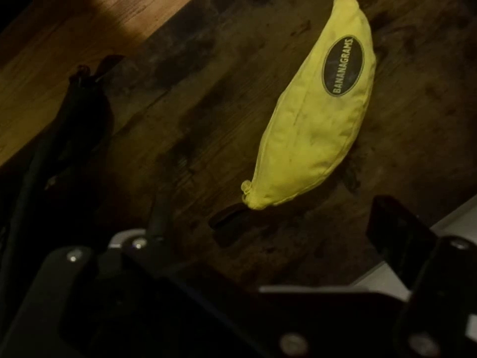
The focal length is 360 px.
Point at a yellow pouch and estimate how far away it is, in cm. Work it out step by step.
Position in the image: (311, 131)
Edges: (281, 94), (359, 128)
Span in pixels = sqrt((359 - 281)**2 + (128 - 94)**2) = 85 px
Physical span ~ 7.6 cm
Distance from the camera = focal length * physical span / span in pixels = 360 * 7.6 / 85 = 32.2 cm
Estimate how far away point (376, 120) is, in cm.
38.1
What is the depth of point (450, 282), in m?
0.09
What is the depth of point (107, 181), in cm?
38.4
